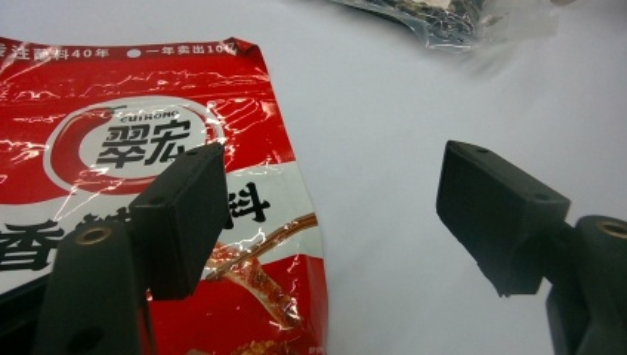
<question>Determine whether the surface at (278, 49) is positioned farther from the camera than the red bag near (111, 148). Reply YES or NO.</question>
<answer>YES.</answer>
<question>Looking at this photo, is the surface at (432, 167) or the surface at (258, 42) farther from where the picture was taken? Answer in a sentence.</question>
<answer>The surface at (258, 42) is deeper.</answer>
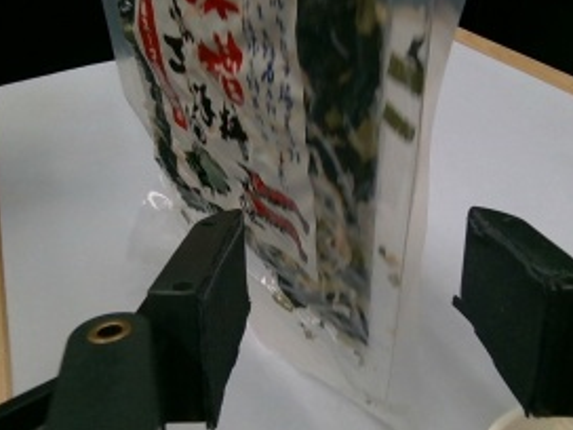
<question>Determine whether the surface at (199, 243) is positioned farther from the camera than the surface at (22, 281). Reply YES or NO.</question>
<answer>NO.</answer>
<question>Looking at this photo, is the surface at (224, 367) or the surface at (93, 224) farther from where the picture was taken? Answer in a sentence.</question>
<answer>The surface at (93, 224) is deeper.</answer>
